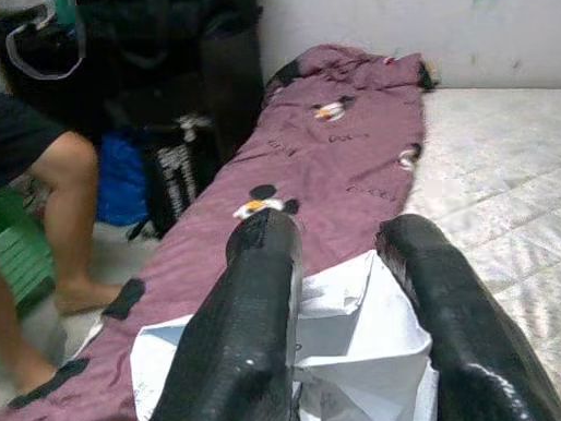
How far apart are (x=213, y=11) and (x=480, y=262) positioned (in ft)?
2.690

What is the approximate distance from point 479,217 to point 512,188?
123 millimetres

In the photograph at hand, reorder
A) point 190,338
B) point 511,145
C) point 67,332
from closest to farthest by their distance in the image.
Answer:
point 190,338, point 511,145, point 67,332

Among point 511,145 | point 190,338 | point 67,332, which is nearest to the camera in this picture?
point 190,338

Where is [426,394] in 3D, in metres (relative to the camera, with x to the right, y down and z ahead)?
(0.020, 0.026, 0.061)

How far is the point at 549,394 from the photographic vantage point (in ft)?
0.182

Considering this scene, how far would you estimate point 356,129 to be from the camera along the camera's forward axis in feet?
3.411

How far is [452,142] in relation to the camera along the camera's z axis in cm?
100.3

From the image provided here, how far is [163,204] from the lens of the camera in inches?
55.07

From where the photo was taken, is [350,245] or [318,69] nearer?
[350,245]

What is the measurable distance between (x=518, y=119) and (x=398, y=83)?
0.329 metres

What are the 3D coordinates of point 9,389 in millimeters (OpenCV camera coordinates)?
(-641, 425, 1083)

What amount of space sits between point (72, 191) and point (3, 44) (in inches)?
18.42

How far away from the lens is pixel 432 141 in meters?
1.020

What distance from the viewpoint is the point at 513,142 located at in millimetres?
969

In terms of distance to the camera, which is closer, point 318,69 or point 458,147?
point 458,147

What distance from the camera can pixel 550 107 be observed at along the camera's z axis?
1.103 meters

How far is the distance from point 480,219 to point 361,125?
15.84 inches

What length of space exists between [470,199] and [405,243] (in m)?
0.796

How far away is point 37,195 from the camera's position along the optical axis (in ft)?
3.769

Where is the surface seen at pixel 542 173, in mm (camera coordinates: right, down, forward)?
(516, -72, 847)

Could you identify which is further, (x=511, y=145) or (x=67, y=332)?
(x=67, y=332)

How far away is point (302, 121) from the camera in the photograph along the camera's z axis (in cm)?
110.0
